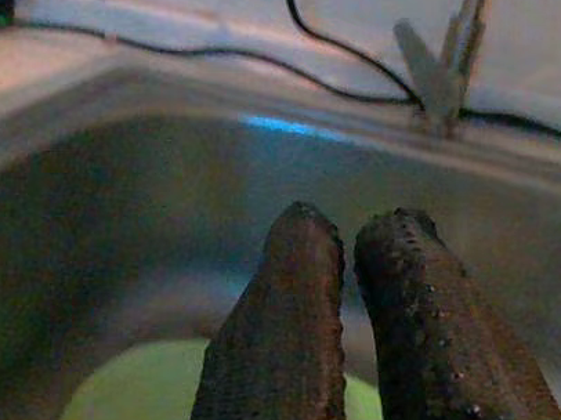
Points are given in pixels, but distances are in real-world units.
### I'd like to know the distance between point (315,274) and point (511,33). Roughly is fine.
17 inches.

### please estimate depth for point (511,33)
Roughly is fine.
17 inches.

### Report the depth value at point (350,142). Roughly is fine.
16 inches.

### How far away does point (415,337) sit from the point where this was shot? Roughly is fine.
3 inches.

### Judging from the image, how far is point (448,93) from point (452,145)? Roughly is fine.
2 inches.

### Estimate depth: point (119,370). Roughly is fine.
15 inches.

